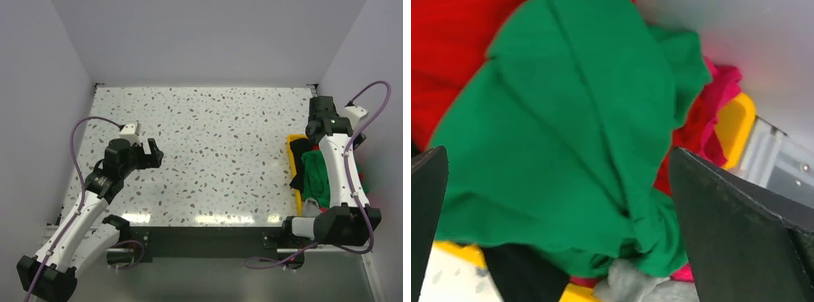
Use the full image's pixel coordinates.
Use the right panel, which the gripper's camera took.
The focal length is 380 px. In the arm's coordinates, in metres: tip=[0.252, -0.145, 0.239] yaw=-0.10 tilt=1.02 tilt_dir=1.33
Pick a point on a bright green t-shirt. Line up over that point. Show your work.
Bright green t-shirt: at (572, 135)
Going straight down, the gripper lands at: (530, 158)
Offset right in the picture ≈ 0.022 m
Offset up in the picture ≈ 0.012 m
Picture right, in the arm's axes = (cos(yaw), sin(yaw)) = (cos(-0.10), sin(-0.10)) = (0.995, -0.100)
Picture up, in the arm's axes = (-sin(yaw), cos(yaw)) = (0.100, 0.995)
Move = offset right × picture right + offset up × picture up = 0.022 × (0.995, -0.100) + 0.012 × (0.100, 0.995) = (0.023, 0.010) m
Target = tip + move = (0.252, -0.145) + (0.023, 0.010) = (0.275, -0.135) m
Distance to move = √(0.023² + 0.010²) = 0.025 m
Lined up before the move (within 0.02 m)? 0.025 ≥ 0.02, so no
